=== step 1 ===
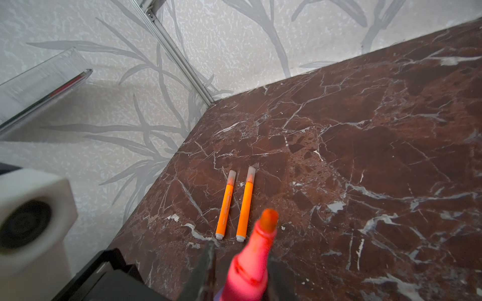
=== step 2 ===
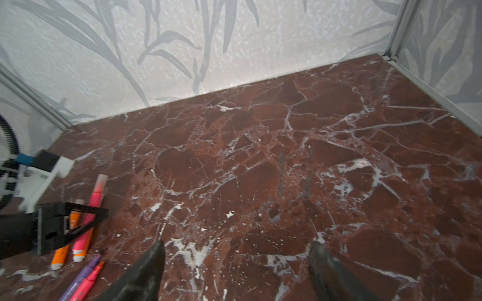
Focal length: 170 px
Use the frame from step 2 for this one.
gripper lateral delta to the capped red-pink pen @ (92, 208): left by 260 mm
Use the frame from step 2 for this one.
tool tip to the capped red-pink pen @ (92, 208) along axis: 178 mm
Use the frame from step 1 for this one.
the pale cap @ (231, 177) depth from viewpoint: 367 mm
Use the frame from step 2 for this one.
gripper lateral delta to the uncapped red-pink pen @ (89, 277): left by 231 mm
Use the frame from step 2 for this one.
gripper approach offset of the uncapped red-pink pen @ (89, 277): 99 mm
